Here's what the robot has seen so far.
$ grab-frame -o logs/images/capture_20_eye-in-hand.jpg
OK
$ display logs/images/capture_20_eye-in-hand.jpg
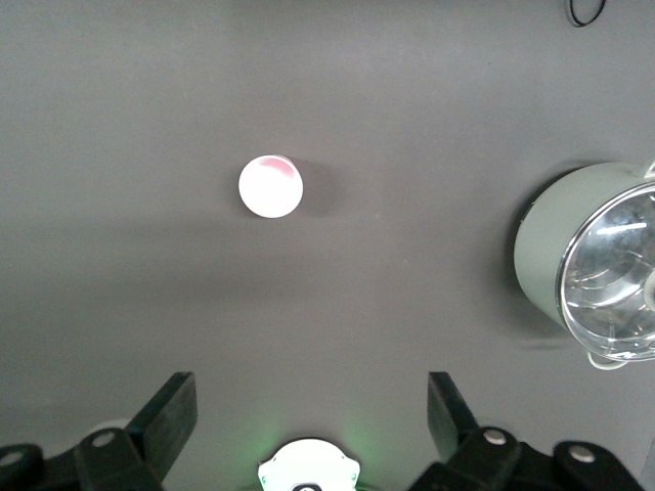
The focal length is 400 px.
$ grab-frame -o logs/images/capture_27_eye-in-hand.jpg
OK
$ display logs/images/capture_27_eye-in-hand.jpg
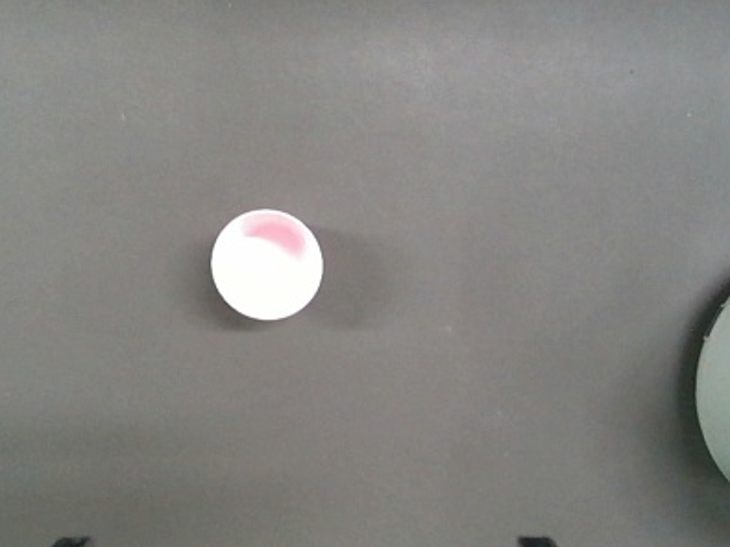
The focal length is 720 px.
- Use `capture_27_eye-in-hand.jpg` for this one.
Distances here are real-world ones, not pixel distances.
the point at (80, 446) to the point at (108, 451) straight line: 0.02 m
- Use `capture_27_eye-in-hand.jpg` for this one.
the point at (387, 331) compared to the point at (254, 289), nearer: The point at (254, 289)
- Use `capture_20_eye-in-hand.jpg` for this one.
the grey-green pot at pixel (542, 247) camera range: 0.53 m
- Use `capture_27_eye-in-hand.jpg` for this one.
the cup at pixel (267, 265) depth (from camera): 0.51 m
